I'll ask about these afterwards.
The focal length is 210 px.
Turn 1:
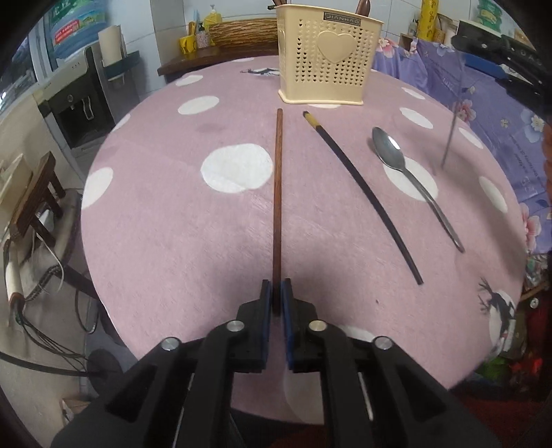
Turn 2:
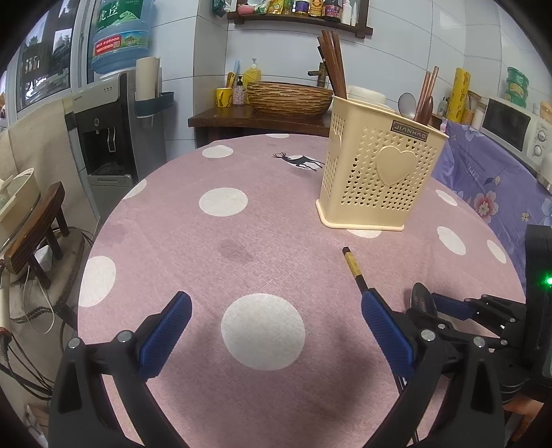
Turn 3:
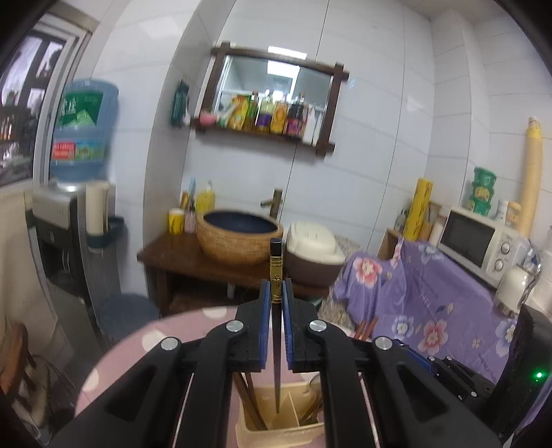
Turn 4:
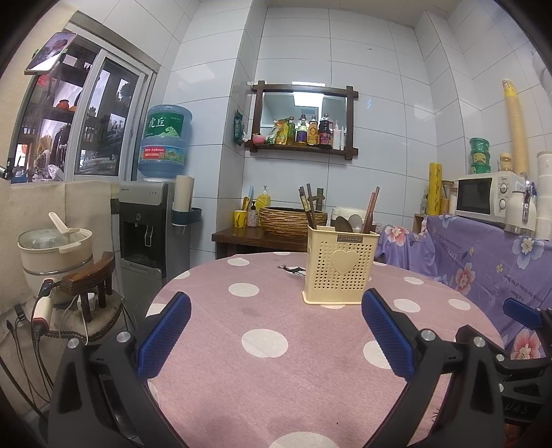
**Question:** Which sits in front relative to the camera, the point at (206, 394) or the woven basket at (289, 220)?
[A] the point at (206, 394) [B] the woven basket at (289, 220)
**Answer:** [A]

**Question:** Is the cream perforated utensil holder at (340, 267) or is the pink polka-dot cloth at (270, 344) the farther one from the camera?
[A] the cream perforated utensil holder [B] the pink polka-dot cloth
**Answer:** [A]

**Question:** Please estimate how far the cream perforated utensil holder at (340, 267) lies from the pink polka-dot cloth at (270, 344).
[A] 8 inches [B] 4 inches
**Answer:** [A]

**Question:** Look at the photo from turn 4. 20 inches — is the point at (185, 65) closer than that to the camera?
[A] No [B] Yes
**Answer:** [A]

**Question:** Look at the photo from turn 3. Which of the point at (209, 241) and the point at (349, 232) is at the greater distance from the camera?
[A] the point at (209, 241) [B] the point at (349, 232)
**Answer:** [B]

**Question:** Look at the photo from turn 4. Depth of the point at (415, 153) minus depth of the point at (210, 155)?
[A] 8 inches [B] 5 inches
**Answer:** [A]

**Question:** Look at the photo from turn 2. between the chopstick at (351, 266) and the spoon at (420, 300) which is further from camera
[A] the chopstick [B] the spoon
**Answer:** [A]

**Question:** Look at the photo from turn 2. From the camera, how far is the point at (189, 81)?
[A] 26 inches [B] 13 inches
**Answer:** [A]

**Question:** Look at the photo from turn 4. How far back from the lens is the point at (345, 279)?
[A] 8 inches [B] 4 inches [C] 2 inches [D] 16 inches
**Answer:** [D]

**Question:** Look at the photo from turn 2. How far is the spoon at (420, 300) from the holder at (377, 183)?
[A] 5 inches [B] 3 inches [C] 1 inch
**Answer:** [A]

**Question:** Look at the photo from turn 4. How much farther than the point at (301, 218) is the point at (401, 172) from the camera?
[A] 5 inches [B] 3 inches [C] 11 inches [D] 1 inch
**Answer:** [C]

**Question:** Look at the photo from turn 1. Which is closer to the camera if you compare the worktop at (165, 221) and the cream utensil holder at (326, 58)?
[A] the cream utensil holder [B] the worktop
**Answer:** [B]

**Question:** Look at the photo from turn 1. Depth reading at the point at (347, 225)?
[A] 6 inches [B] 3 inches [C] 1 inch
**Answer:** [A]

